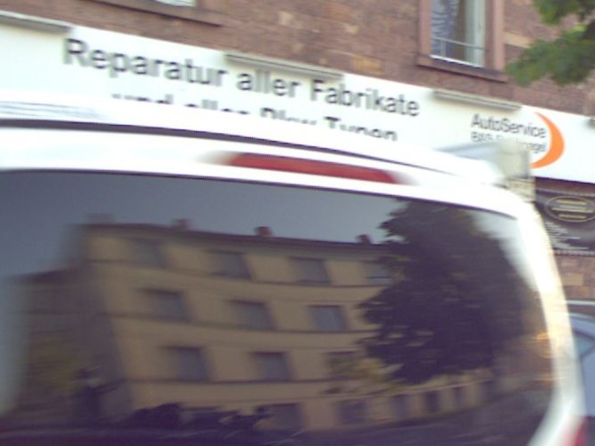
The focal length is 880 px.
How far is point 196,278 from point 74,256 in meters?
0.23

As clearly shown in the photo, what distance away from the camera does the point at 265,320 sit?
5.93 ft

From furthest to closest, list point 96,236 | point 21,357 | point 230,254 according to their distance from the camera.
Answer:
point 230,254, point 96,236, point 21,357

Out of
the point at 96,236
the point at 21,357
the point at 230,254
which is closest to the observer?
the point at 21,357

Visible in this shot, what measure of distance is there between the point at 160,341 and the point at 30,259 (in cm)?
26

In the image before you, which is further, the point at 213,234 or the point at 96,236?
the point at 213,234

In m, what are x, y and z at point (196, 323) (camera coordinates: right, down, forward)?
(-0.19, 0.19, 1.73)

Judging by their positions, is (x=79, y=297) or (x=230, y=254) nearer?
(x=79, y=297)

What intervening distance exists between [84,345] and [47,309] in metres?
0.09

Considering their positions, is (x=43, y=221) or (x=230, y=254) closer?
(x=43, y=221)

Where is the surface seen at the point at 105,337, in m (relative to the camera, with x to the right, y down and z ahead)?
(-0.34, 0.20, 1.68)

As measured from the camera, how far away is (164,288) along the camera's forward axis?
1.72m

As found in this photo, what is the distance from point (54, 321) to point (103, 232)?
0.21 meters

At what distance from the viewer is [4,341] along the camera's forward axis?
1.56m

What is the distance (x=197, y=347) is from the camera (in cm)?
201

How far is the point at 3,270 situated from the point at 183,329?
32 cm

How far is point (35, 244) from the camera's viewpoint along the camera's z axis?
65.1 inches

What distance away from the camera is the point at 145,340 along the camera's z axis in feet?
5.46

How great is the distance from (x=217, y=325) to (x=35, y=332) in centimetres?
33

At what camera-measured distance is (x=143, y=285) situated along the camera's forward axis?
5.64ft

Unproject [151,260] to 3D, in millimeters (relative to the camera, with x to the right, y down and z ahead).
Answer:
(-268, 71, 1740)

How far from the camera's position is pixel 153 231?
1793 mm

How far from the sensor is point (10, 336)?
155 cm
